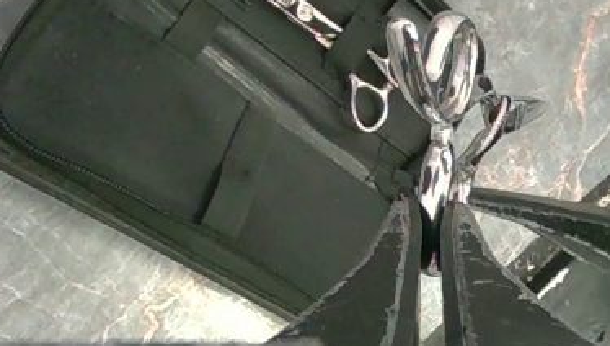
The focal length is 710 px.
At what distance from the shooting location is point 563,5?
0.49 metres

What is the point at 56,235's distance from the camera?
33.6 centimetres

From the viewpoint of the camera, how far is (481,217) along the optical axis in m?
0.45

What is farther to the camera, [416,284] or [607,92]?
[607,92]

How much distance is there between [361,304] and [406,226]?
0.109ft

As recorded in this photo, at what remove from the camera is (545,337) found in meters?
0.07

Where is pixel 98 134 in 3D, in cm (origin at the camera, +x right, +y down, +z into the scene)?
(-8.2, -1.6, 30.9)

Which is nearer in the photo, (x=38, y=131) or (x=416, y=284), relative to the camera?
(x=416, y=284)

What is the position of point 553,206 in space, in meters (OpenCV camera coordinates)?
(0.076, 0.011, 0.208)

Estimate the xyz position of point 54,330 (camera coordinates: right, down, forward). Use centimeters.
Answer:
(-10.5, 6.7, 33.7)

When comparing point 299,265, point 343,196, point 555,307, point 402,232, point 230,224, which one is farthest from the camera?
point 555,307

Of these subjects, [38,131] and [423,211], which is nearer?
[423,211]

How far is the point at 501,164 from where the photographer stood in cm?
46.0

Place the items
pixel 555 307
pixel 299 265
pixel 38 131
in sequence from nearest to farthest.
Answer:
pixel 38 131, pixel 299 265, pixel 555 307

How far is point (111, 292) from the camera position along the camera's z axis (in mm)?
347

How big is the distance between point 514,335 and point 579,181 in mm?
460

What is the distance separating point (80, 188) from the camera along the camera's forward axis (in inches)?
11.63

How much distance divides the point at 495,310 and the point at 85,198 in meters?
0.24

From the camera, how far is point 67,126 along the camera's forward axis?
0.30 m

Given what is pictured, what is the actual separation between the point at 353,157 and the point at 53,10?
165mm

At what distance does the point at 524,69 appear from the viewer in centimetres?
47.0

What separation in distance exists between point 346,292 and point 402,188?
1.052 ft

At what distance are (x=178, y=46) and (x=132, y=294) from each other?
0.12m
